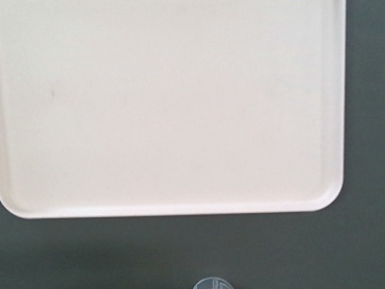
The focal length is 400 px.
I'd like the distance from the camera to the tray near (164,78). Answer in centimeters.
Approximately 43.3 centimeters.
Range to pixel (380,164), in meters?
Roughly 0.434 meters.
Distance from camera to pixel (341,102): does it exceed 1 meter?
No.
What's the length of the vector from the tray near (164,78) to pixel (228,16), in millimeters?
Around 93 millimeters.
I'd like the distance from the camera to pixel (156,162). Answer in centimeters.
That's 44.1 centimeters.
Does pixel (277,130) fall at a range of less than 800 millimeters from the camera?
Yes.
